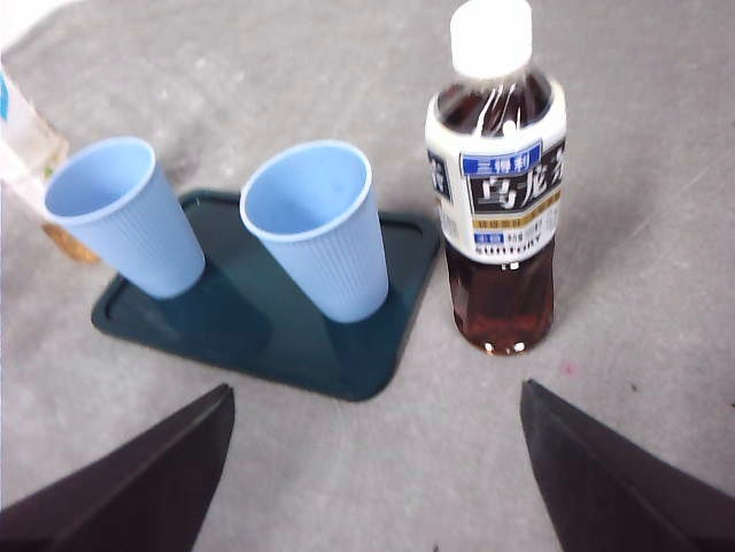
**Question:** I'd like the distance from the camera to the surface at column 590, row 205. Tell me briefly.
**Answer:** Approximately 398 millimetres.

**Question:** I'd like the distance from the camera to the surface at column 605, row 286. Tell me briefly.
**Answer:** 353 millimetres, roughly.

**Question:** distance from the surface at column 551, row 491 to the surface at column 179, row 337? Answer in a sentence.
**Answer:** I get 355 millimetres.

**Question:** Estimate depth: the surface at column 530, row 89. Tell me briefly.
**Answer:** About 206 millimetres.

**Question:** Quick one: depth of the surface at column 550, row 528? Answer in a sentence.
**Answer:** It's roughly 275 millimetres from the lens.

